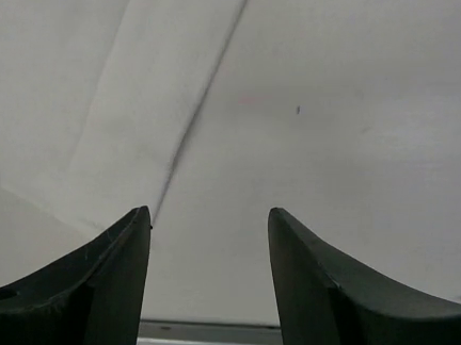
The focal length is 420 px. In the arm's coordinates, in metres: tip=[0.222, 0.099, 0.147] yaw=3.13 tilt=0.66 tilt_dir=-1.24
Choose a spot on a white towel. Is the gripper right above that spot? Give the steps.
White towel: pixel (44, 40)
Going straight down, the gripper lands at: (263, 143)
Error right in the picture ≈ -0.155 m
Error up in the picture ≈ 0.067 m
Picture right, in the arm's axes = (cos(yaw), sin(yaw)) = (cos(3.13), sin(3.13)) = (-1.000, 0.012)
Picture up, in the arm's axes = (-sin(yaw), cos(yaw)) = (-0.012, -1.000)
Move = error right × picture right + error up × picture up = -0.155 × (-1.000, 0.012) + 0.067 × (-0.012, -1.000) = (0.154, -0.069) m
New position = tip + move = (0.222, 0.099) + (0.154, -0.069) = (0.376, 0.030) m
Distance to move = √(0.154² + (-0.069)²) = 0.169 m
Lined up (within 0.02 m)? 0.169 ≥ 0.02, so no
